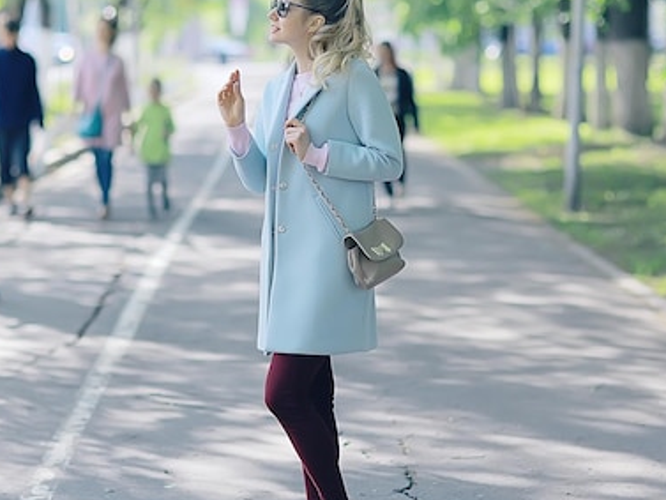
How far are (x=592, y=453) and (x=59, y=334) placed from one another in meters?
4.10

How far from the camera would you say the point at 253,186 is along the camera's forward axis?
6.01 metres

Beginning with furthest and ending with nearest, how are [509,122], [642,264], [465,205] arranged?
[509,122]
[465,205]
[642,264]

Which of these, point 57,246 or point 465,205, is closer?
point 57,246

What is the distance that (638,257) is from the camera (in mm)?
15150

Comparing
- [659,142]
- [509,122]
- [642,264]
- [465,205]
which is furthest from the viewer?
[509,122]

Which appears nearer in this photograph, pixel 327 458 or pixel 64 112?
pixel 327 458

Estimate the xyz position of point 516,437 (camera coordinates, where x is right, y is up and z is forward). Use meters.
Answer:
(0.78, -0.80, 8.22)

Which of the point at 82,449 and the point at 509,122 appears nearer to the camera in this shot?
the point at 82,449

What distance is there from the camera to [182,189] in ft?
72.5

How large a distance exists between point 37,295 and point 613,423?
5.25m

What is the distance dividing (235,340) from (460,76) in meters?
53.1

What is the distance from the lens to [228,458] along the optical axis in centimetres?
772

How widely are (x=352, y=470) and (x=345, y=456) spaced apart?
0.27m

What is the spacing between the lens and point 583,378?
9.74 meters

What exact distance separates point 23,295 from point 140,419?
434 centimetres

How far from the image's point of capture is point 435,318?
1180cm

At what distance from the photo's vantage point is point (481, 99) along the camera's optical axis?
5409cm

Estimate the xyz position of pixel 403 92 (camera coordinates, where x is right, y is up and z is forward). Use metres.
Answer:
(0.72, 1.61, 19.70)

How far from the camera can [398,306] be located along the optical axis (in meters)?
12.3

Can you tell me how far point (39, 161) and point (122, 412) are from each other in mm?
16677

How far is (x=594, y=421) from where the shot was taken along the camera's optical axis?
8600 mm

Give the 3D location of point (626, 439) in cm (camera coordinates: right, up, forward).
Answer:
(125, -80, 822)
